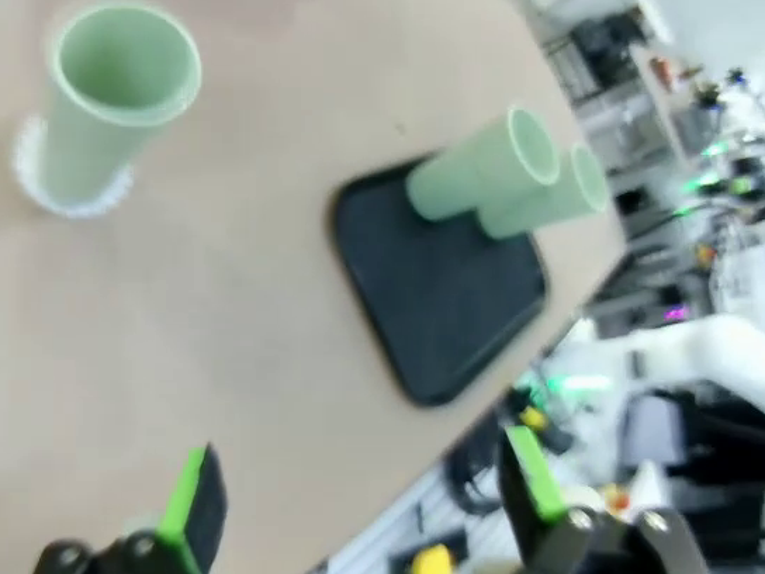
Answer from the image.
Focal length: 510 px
The scene depth at the pale mint-green plastic cup at (502,162) is 47.2 cm.
The estimated width of the pale mint-green plastic cup at (502,162) is 7.4 cm.
The actual distance between the black tray at (446,291) and the pale mint-green plastic cup at (502,162) is close to 17.6 cm.
